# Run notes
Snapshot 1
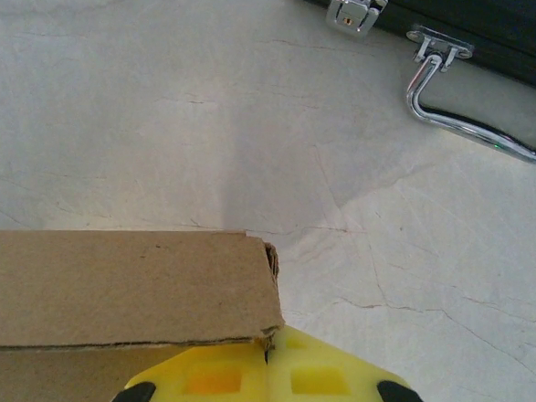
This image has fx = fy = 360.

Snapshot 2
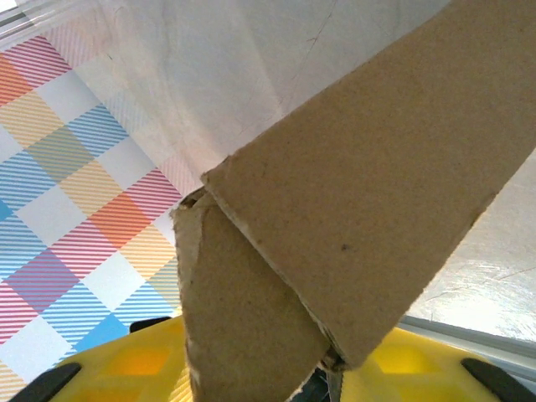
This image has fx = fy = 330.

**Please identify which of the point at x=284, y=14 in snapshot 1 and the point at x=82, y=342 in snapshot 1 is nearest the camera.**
The point at x=82, y=342 in snapshot 1

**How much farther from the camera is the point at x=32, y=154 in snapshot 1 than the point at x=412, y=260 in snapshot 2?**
6.7 inches

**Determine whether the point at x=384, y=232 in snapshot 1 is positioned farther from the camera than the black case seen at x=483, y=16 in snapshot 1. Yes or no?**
Yes

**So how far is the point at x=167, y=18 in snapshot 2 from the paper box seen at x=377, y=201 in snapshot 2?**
11.4 inches

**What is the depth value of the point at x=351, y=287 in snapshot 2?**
2.5 inches

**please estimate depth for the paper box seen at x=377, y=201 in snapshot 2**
2.7 inches

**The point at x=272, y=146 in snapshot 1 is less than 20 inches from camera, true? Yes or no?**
Yes

